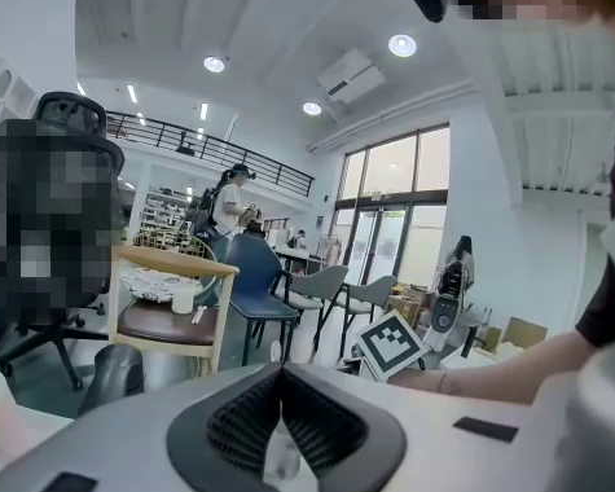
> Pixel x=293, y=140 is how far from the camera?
618.5 centimetres
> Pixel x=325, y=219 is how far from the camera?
607.3 centimetres
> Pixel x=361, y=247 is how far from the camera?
509.0 centimetres
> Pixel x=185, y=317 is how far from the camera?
63.7 centimetres
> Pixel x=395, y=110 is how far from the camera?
419.5 centimetres
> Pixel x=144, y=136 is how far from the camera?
385.7 centimetres
